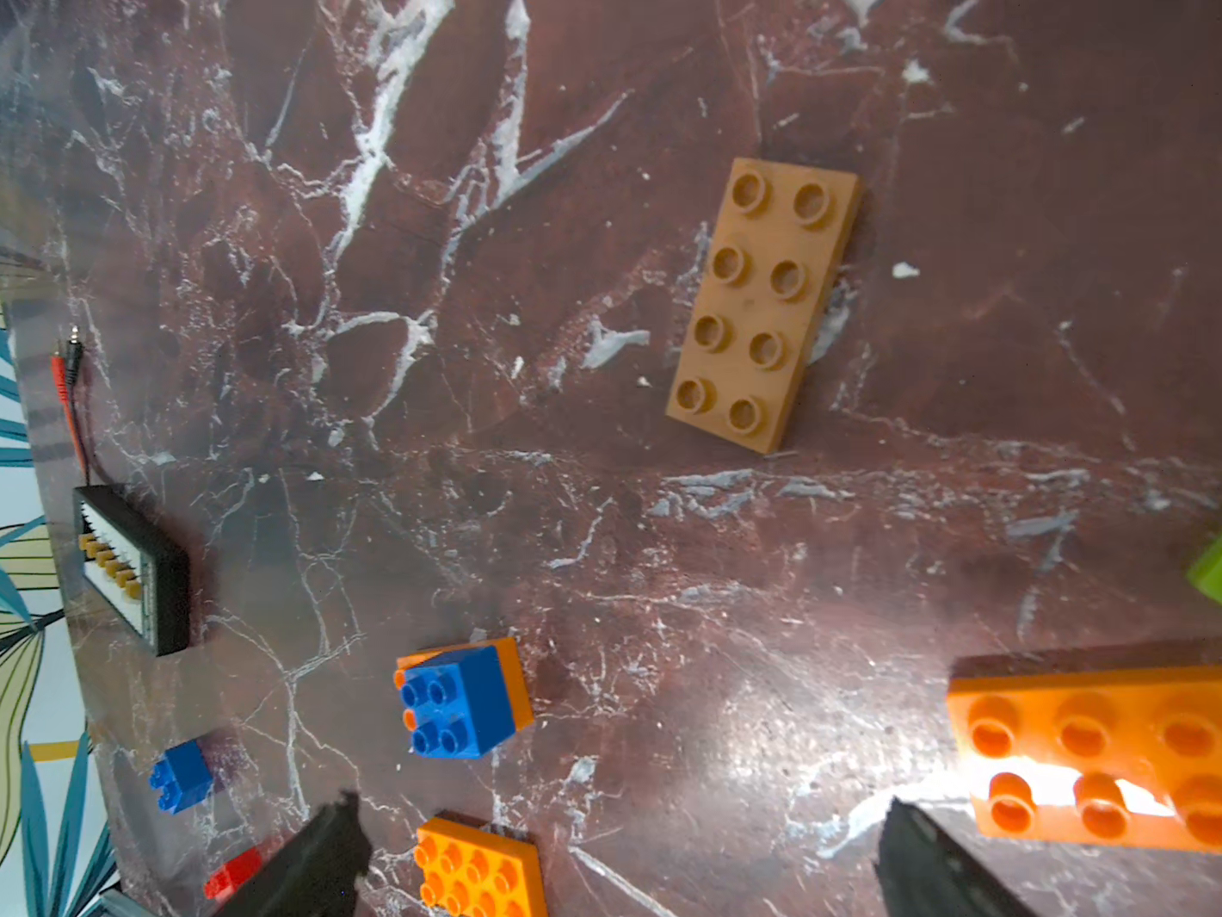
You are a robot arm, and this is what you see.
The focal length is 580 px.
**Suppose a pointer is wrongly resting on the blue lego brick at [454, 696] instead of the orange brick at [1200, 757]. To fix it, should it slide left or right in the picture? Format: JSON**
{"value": "right"}

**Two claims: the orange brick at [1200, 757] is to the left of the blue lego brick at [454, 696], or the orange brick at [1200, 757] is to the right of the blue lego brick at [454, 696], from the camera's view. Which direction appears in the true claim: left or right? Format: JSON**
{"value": "right"}

